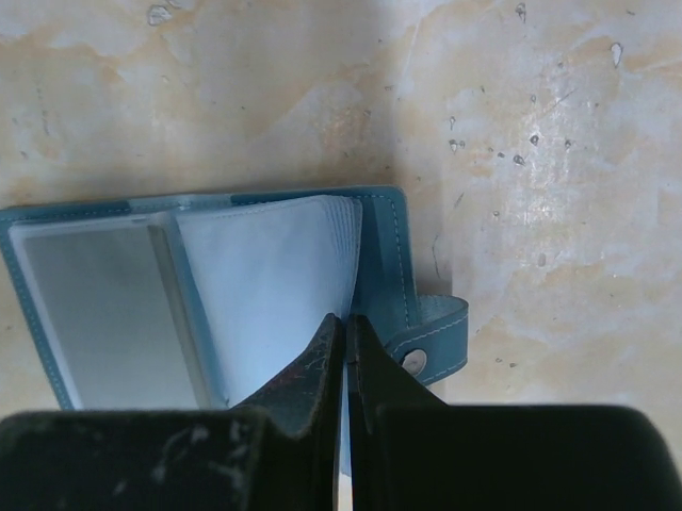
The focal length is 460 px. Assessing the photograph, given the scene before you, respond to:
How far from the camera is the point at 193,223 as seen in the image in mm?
162

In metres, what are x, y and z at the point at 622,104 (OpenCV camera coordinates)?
(0.084, -0.045, 0.133)

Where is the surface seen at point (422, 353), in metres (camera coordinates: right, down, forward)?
(0.025, 0.030, 0.140)

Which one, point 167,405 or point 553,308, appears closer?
point 553,308

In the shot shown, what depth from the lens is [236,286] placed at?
163mm

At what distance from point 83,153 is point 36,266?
0.05 metres

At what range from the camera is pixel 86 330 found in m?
0.19

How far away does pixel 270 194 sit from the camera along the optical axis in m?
0.16

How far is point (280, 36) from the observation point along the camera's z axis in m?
0.14

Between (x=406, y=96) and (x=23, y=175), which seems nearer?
(x=406, y=96)

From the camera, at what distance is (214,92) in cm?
15.2

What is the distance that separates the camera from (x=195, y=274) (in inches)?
6.59

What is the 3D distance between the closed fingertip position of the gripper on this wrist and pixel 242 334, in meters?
0.04

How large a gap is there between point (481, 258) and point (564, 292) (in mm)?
31

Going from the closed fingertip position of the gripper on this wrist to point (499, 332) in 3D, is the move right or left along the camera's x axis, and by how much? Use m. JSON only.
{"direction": "right", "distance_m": 0.055}

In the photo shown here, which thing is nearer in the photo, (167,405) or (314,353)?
(314,353)

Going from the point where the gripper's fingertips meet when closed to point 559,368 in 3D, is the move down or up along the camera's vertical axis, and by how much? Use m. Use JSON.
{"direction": "down", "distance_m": 0.020}

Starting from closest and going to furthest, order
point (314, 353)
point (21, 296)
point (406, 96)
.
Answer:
point (314, 353) → point (406, 96) → point (21, 296)

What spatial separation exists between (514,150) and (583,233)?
1.44 inches

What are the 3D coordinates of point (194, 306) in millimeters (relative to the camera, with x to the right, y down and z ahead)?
(-54, 19, 174)

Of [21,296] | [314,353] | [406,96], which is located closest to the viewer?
[314,353]

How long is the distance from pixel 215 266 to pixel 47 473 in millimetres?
134

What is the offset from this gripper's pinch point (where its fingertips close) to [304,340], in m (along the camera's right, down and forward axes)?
(-0.015, 0.008, 0.010)

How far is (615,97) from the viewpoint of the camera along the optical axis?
0.13 metres

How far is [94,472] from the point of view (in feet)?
0.10

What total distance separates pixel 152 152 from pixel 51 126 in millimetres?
38

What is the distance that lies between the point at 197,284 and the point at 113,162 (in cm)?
5.2
